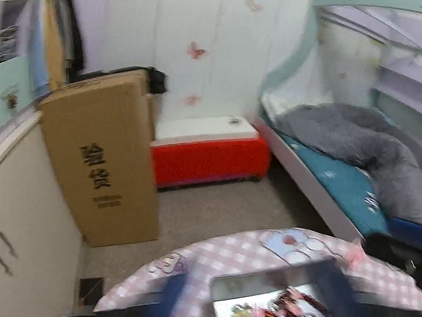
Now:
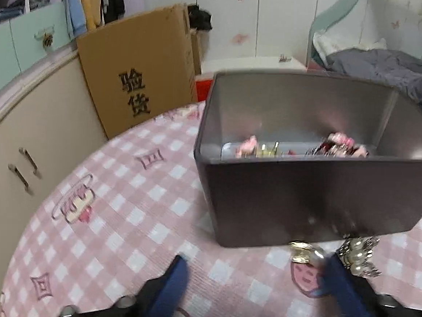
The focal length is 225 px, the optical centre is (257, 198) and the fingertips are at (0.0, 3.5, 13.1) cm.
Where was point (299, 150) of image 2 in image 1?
[262, 301]
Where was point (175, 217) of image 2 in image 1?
out of view
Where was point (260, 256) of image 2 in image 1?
out of view
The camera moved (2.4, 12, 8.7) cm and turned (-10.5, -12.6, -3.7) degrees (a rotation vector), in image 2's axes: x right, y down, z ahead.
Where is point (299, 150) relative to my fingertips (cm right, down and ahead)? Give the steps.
Same point in image 1: (262, 301)
Lens distortion: too large to triangulate
Depth by eye ≈ 17.8 cm
Right of the camera = (x − centre x) × depth / focal length = (299 − 257) × 17.8 / 225 = 3.3 cm
Down from the camera = (y − centre y) × depth / focal length = (150 − 198) × 17.8 / 225 = -3.8 cm
From the fingertips = (right, down, depth) − fingertips = (3.3, -3.8, 17.8) − (0.0, 3.5, 13.1) = (3.3, -7.3, 4.7) cm
Between the fingers? no
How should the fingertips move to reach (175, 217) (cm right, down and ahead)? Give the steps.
Same point in image 1: out of view, so can't triangulate
Depth by eye ≈ 14.0 cm
Right of the camera ≈ -5.4 cm
Down from the camera ≈ 1.2 cm
From the fingertips = (right, down, depth) − fingertips = (-5.4, 1.2, 14.0) − (0.0, 3.5, 13.1) = (-5.4, -2.3, 0.9) cm
Between the fingers? no
